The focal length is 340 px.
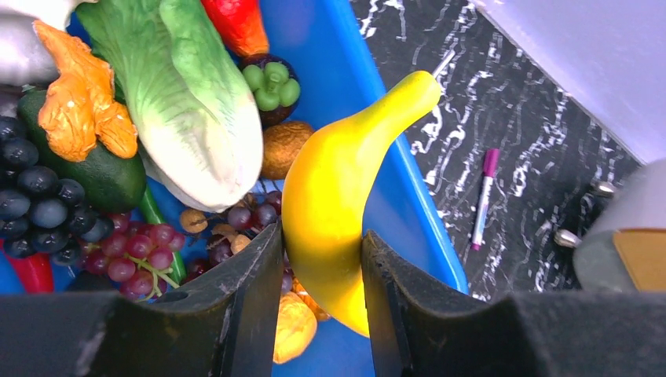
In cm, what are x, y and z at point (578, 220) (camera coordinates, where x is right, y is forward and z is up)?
(40.0, 53.3, -4.5)

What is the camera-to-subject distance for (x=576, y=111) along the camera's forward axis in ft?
1.78

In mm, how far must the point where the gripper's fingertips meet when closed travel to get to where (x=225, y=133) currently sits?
134

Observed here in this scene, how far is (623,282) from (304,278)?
499 mm

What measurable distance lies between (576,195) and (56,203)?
0.65 m

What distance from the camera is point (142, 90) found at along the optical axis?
0.738 feet

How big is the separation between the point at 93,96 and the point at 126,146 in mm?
39

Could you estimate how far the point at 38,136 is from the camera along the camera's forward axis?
206mm

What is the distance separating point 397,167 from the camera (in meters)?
0.27

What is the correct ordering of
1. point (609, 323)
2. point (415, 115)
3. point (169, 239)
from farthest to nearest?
point (169, 239)
point (415, 115)
point (609, 323)

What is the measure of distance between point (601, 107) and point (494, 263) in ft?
1.11

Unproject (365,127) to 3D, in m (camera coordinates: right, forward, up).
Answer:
(0.013, 0.115, 0.022)

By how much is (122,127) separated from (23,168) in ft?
0.19

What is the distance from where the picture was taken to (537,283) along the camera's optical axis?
0.49 metres

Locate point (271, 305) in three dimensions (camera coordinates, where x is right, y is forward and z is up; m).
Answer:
(-0.018, 0.108, -0.036)

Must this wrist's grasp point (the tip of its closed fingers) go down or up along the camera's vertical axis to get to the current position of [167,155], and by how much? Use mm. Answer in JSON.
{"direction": "up", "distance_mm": 44}

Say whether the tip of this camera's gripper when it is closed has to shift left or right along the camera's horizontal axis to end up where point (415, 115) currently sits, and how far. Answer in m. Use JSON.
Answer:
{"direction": "right", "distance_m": 0.032}

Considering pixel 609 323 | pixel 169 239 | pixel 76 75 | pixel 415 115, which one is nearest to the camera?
pixel 609 323

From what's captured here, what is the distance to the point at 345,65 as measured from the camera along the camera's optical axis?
260mm

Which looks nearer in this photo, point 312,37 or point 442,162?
point 312,37

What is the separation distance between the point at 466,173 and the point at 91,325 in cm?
46.6

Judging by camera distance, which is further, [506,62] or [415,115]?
[506,62]

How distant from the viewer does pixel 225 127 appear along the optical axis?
0.800 ft

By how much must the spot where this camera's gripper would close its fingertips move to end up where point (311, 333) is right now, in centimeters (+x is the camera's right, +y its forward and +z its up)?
(-1.2, 14.8, -10.6)

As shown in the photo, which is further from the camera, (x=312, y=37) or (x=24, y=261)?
(x=312, y=37)

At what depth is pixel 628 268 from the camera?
0.42m

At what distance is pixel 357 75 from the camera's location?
255 mm
